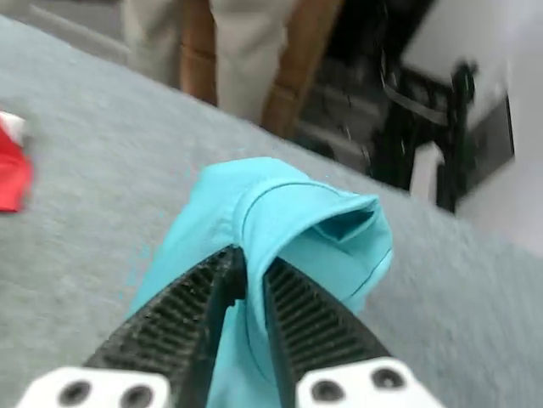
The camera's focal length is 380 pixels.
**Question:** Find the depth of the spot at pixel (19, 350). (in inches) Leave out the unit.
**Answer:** 12.4

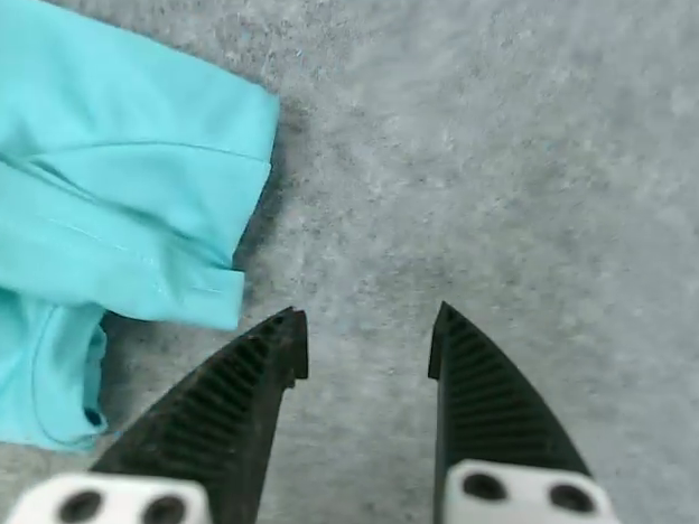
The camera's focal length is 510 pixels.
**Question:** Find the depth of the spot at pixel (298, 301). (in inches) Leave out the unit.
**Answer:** 8.5

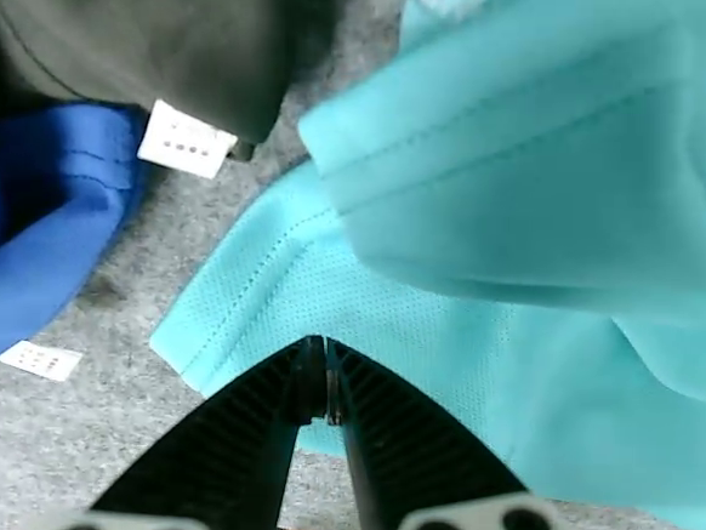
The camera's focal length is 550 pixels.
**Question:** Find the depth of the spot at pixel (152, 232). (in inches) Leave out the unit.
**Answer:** 5.7

